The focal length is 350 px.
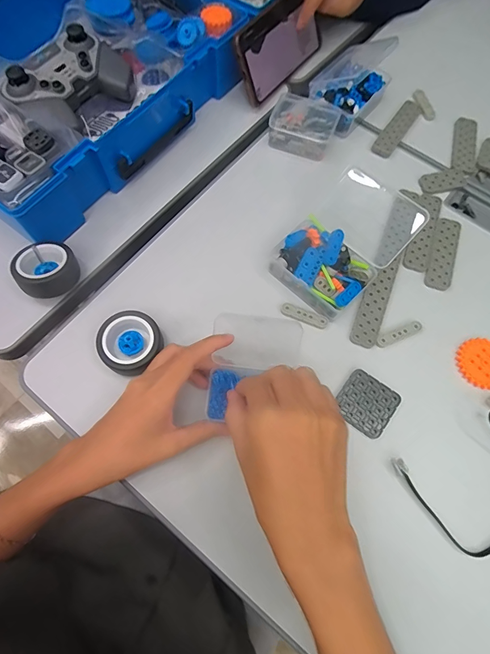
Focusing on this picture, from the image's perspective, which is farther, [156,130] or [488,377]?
[156,130]

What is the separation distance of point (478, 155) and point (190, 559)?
1.948ft

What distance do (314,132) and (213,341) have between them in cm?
30.4

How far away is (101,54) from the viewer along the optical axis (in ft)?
1.321

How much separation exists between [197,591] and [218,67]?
0.607 meters

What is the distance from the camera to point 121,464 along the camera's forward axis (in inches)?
10.33

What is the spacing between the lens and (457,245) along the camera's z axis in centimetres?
40.2

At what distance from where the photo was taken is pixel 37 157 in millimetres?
333

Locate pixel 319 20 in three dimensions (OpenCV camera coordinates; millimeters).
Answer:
(97, -403, 503)

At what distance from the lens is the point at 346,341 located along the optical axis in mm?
358

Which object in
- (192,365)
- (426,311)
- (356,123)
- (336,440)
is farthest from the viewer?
(356,123)

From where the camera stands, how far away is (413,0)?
0.561 m

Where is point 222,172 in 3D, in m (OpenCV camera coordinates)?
(-0.028, -0.182, 0.433)

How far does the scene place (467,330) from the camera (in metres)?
0.365

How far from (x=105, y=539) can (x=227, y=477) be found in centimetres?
22.0

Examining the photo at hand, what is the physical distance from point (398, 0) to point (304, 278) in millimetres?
474

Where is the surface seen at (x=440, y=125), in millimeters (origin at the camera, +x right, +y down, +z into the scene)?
(243, -250, 476)

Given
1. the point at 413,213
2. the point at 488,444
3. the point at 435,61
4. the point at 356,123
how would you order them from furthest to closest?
1. the point at 435,61
2. the point at 356,123
3. the point at 413,213
4. the point at 488,444

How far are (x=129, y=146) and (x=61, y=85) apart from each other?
0.106 meters

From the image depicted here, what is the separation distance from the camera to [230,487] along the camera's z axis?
11.86 inches

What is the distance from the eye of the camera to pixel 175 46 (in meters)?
0.436

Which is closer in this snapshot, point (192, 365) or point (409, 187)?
point (192, 365)

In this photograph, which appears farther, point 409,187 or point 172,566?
point 409,187
